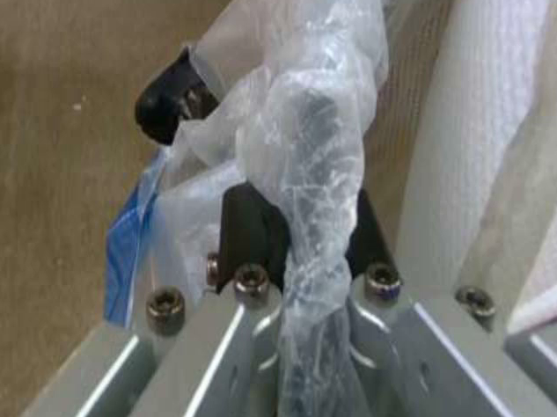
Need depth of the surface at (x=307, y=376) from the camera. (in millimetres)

approximately 99 millimetres

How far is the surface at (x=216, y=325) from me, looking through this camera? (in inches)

approximately 3.3 inches

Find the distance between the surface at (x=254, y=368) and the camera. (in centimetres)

approximately 9.4 centimetres

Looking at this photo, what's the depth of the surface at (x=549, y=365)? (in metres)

approximately 0.084 metres

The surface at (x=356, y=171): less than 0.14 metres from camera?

yes

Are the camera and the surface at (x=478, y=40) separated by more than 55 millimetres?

yes

